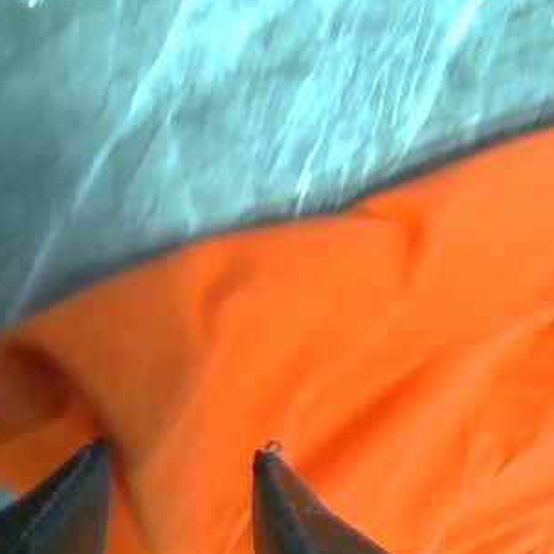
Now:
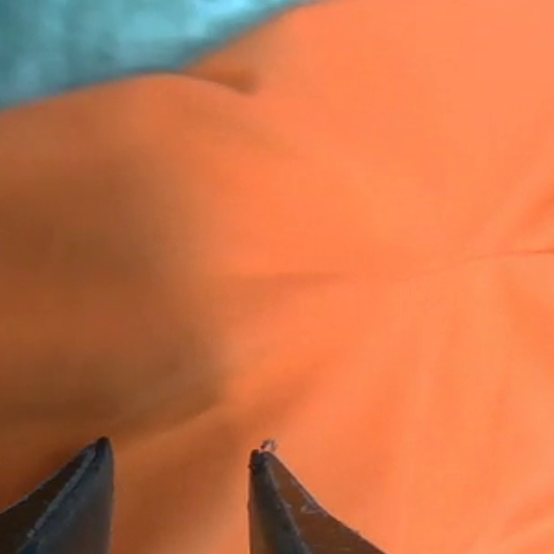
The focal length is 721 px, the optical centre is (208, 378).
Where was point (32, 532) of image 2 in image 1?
on the gripper
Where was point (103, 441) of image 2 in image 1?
moved
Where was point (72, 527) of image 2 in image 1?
on the gripper
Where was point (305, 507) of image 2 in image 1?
on the gripper
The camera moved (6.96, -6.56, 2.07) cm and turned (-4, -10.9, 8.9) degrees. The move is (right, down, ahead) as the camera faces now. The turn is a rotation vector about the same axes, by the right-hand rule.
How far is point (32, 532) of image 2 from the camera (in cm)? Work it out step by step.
Match in image 1: it moves with the camera, so can't triangulate
Depth by eye ≈ 9.6 cm
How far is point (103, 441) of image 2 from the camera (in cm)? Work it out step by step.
Match in image 1: it moved, so can't triangulate
Depth by eye ≈ 15.2 cm
